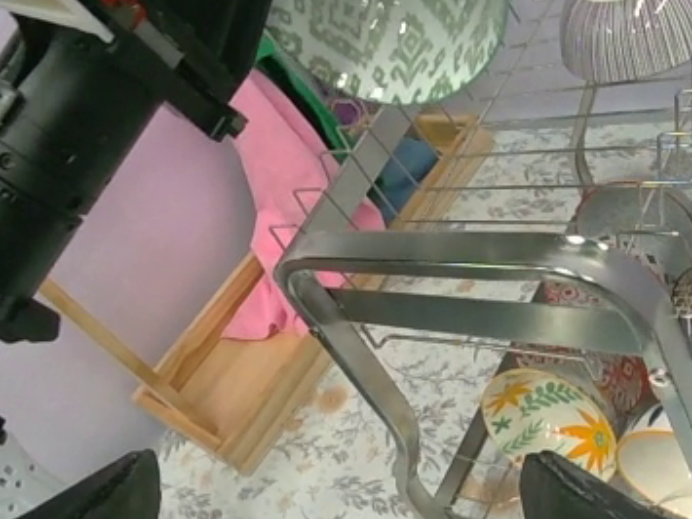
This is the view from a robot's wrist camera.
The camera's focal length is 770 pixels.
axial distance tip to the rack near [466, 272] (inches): 5.5
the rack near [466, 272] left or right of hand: right
